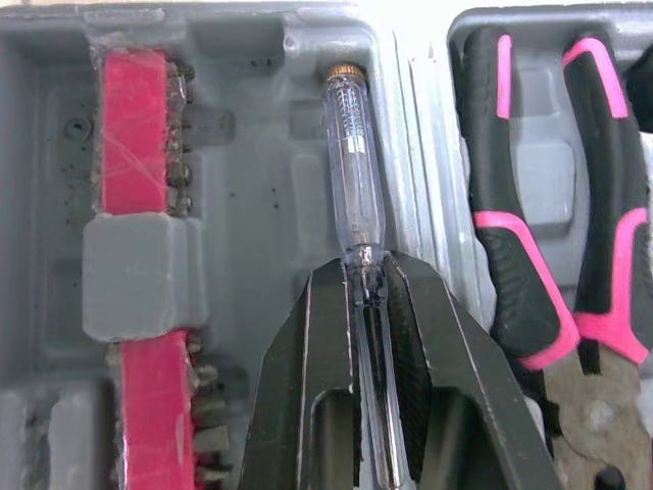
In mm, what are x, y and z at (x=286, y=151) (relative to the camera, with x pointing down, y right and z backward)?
(-27, -12, -115)

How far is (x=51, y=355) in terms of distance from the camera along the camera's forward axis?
104 mm

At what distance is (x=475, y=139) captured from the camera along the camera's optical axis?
10.9cm

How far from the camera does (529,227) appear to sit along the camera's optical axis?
111 mm

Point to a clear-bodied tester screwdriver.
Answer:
[353,205]

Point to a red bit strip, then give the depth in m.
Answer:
(135, 153), 0.100 m

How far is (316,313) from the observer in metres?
0.07

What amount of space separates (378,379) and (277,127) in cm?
7.4

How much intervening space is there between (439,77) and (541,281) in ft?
0.20

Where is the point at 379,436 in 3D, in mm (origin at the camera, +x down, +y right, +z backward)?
(42, 11, -87)

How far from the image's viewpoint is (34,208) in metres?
0.11

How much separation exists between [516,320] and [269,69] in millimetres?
98

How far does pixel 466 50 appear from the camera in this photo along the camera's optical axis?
114mm

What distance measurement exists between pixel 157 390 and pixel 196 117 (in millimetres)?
73

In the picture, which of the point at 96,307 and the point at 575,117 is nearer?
the point at 96,307

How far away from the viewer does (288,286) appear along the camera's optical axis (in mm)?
110

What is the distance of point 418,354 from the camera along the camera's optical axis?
6.3 cm
